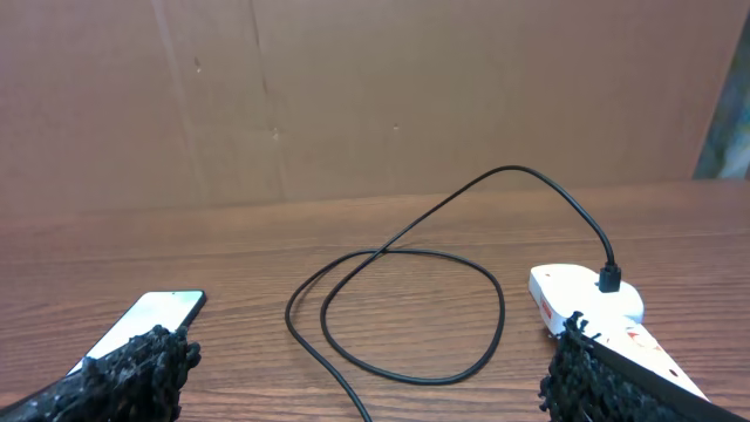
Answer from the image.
<question>Am I, at my fingertips, closer than 70 cm to the phone? (yes/no)</question>
<answer>yes</answer>
